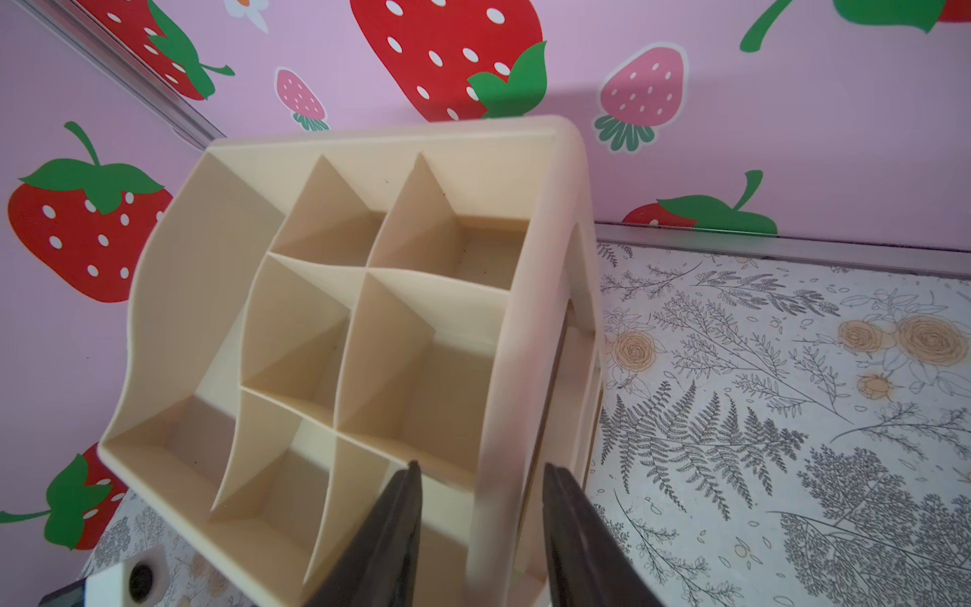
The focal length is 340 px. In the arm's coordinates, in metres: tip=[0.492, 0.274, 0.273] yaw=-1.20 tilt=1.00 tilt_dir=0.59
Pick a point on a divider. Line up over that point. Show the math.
Divider: pixel (328, 205)
Going straight down, the gripper lands at: (480, 492)
Gap right in the picture ≈ -0.075 m
Gap up in the picture ≈ 0.115 m
Picture right, in the arm's axes = (cos(yaw), sin(yaw)) = (cos(-1.20), sin(-1.20)) = (0.362, -0.932)
Picture up, in the arm's axes = (-sin(yaw), cos(yaw)) = (0.932, 0.362)
Move = gap right · picture right + gap up · picture up = -0.075 · (0.362, -0.932) + 0.115 · (0.932, 0.362) = (0.080, 0.112) m
Goal = tip + move = (0.492, 0.274) + (0.080, 0.112) = (0.572, 0.386) m
Length of the move = √(0.080² + 0.112²) = 0.138 m
Lined up to begin with (within 0.02 m)? 0.138 ≥ 0.02, so no
